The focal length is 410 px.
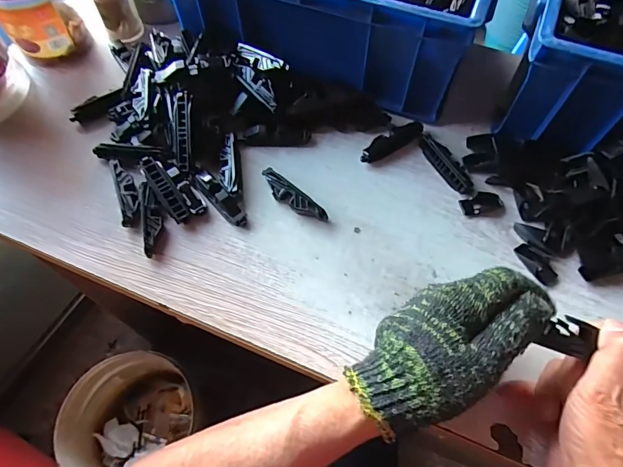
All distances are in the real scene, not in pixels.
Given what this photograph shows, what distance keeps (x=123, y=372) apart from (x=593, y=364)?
36.01 inches

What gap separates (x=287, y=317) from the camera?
0.357 meters

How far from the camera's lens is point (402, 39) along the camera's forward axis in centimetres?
38.6

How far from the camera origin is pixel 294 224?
400 mm

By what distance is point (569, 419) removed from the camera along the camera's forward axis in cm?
25.8

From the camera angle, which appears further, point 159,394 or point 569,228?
point 159,394

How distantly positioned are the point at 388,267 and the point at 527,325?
0.139m

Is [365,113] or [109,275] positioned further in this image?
[365,113]

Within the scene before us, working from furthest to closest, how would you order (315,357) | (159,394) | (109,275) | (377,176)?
(159,394), (377,176), (109,275), (315,357)

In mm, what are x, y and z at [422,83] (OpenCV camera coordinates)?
(115, -155, 423)

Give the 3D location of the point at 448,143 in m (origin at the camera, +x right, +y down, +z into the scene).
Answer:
(0.149, -0.098, 0.446)

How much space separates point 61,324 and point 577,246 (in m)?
1.113

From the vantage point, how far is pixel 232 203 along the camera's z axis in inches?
15.68

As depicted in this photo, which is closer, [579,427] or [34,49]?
[579,427]

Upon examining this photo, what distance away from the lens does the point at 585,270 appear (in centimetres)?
36.8

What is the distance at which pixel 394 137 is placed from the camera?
44.2 cm

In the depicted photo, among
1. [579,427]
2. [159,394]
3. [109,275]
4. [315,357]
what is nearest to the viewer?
[579,427]

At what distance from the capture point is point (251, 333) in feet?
1.148

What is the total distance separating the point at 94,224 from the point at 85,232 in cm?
1.1

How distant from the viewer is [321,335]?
1.145 ft

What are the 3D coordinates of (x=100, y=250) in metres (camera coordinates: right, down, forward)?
(-0.200, 0.016, 0.388)

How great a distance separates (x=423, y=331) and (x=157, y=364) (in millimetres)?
867

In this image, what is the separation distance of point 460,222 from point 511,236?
0.163 ft
